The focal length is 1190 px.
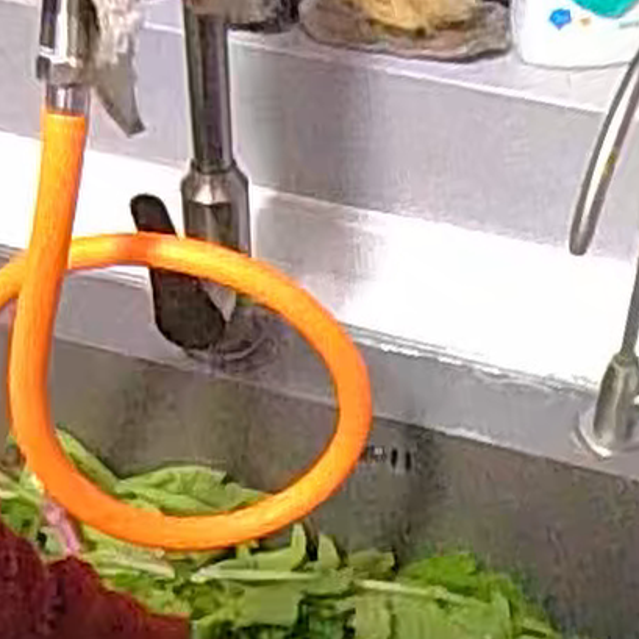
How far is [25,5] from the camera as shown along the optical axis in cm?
81.1

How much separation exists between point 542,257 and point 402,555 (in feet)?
0.717

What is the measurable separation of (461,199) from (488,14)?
0.415 ft

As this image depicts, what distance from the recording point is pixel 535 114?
2.410ft

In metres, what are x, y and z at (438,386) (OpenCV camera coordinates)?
(0.078, 0.044, 0.773)

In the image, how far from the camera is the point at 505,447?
73.4 centimetres

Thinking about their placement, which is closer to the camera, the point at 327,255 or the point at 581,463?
the point at 581,463

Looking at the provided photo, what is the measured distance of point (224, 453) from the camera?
0.818 metres

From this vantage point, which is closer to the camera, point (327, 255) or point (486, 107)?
point (486, 107)

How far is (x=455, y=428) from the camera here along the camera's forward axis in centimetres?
74.7

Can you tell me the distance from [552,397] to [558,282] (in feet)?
0.292

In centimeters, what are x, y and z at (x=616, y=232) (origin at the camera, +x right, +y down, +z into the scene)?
(19.6, -5.7, 76.8)

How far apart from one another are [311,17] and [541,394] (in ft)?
0.955

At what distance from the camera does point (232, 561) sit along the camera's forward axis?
0.812 metres

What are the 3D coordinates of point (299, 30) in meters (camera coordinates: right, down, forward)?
(-0.014, -0.192, 0.781)

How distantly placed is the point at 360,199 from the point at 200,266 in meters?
0.302

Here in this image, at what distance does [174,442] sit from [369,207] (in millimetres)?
208

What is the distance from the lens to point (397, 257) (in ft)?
2.714

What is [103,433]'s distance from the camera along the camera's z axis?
83.6cm

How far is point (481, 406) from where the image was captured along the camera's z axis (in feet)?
2.490

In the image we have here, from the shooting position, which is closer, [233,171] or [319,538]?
[233,171]
